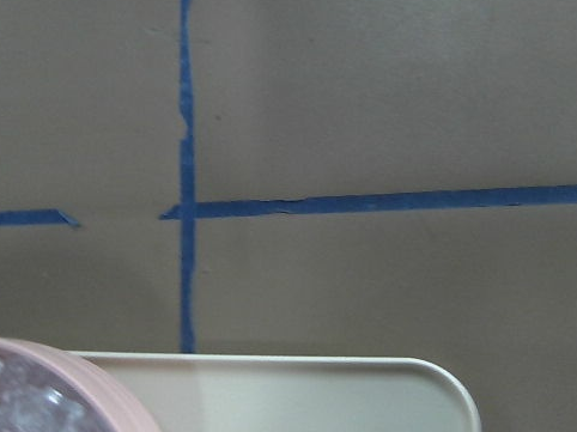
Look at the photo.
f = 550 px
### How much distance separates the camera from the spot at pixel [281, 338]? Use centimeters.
32.9

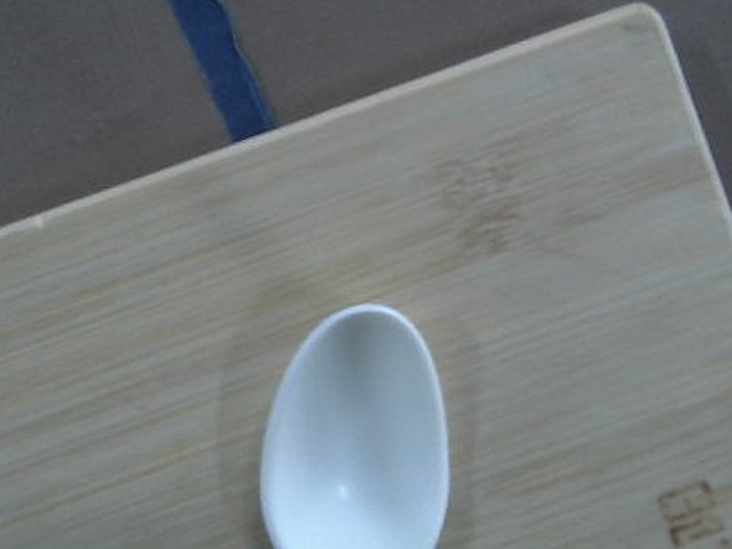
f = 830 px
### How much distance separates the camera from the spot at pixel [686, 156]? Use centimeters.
15.6

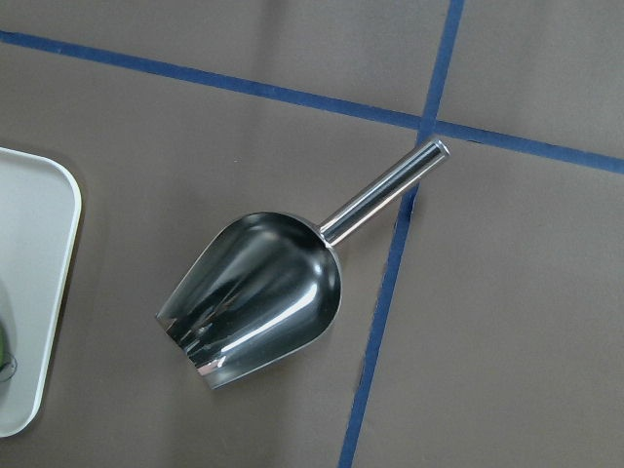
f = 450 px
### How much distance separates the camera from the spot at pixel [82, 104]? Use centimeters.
35.0

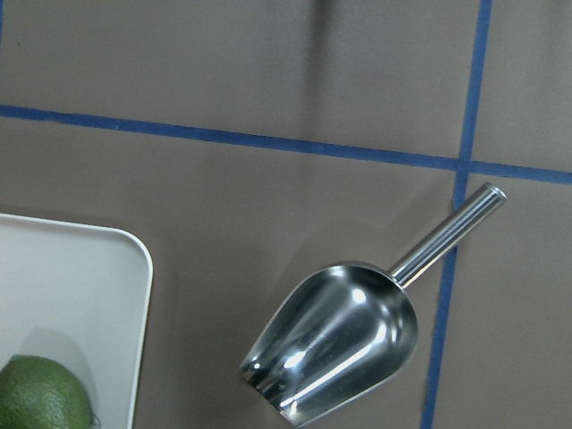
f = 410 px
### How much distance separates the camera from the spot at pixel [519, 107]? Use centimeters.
33.7

